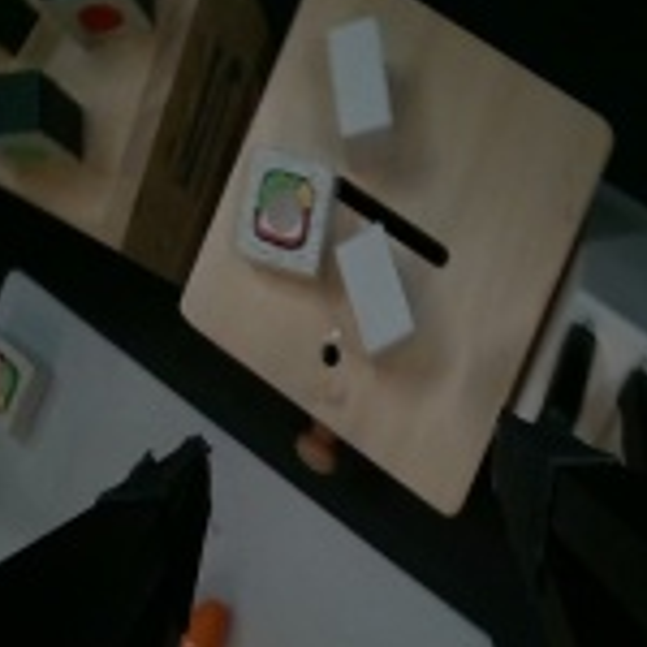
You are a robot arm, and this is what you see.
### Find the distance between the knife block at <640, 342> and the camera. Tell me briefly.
From the viewpoint of this photo, the knife block at <640, 342> is 9.9 inches away.

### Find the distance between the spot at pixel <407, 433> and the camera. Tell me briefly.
From the viewpoint of this photo, the spot at pixel <407, 433> is 10.9 inches away.

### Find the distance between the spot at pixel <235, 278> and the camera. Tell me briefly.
From the viewpoint of this photo, the spot at pixel <235, 278> is 11.4 inches away.

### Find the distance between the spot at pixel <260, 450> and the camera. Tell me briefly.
From the viewpoint of this photo, the spot at pixel <260, 450> is 15.2 inches away.

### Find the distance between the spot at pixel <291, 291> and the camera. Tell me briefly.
From the viewpoint of this photo, the spot at pixel <291, 291> is 11.3 inches away.

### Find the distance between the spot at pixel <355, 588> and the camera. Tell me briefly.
From the viewpoint of this photo, the spot at pixel <355, 588> is 14.7 inches away.

